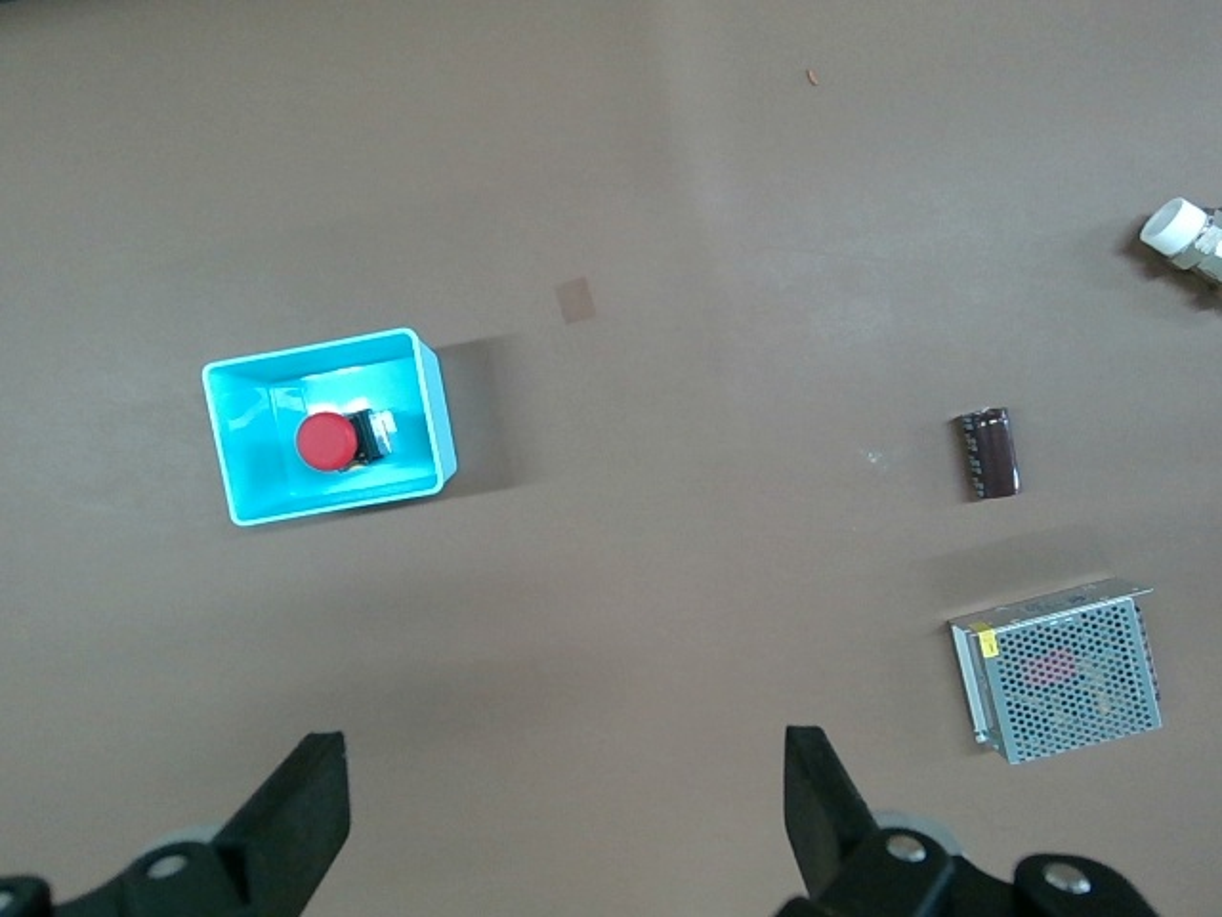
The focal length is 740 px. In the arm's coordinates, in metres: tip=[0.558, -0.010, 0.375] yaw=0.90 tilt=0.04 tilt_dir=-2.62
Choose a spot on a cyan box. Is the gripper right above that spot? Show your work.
Cyan box: at (430, 390)
Where the gripper would land: (624, 513)
Error right in the image ≈ -0.127 m
Error up in the image ≈ 0.091 m
Image right, in the arm's axes = (cos(yaw), sin(yaw)) = (cos(0.90), sin(0.90)) = (0.622, 0.783)
Image up, in the arm's axes = (-sin(yaw), cos(yaw)) = (-0.783, 0.622)
Move = error right × image right + error up × image up = -0.127 × (0.622, 0.783) + 0.091 × (-0.783, 0.622) = (-0.150, -0.043) m
Target = tip + move = (0.558, -0.010) + (-0.150, -0.043) = (0.408, -0.053) m
Distance to move = √((-0.150)² + (-0.043)²) = 0.156 m
Lined up (within 0.02 m)? 0.156 ≥ 0.02, so no
